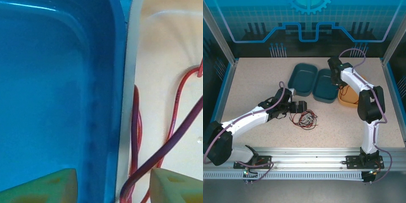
What distance is the teal tray seen at column 13, row 83 from the robot's fingertips?
Answer: 11.4 cm
Would moving the gripper 5 cm in its pointing direction leave it still before the yellow tray seen at column 200, row 22? True or false?
Answer: true
What two moves in the plane at right angles to the fingers would put the TCP in line with the yellow tray seen at column 200, row 22?
Answer: right: 7.3 cm, then up: 4.7 cm
